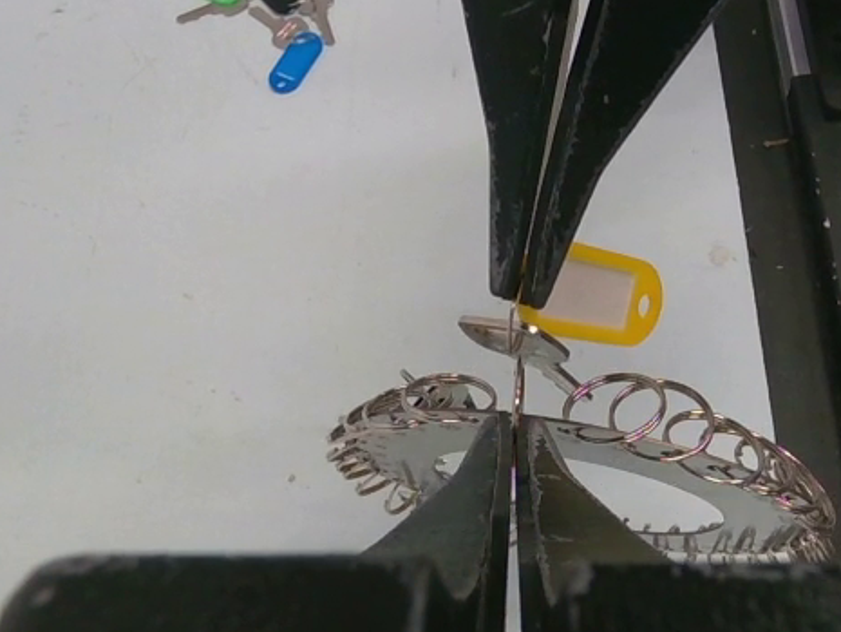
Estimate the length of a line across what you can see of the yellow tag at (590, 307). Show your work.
True span ≈ 2.3 cm
Opposite edges: (582, 339), (606, 250)
Span in pixels = √((606 − 582)² + (339 − 250)²) = 92 px
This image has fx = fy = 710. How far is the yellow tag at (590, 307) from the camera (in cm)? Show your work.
Depth = focal length × true span / span in pixels = 710 × 2.3 / 92 = 17.7 cm
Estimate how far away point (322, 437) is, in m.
0.38
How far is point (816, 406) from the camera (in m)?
0.35
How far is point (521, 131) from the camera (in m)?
0.12
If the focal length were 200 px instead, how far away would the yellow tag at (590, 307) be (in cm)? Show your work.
Depth = focal length × true span / span in pixels = 200 × 2.3 / 92 = 5.0 cm
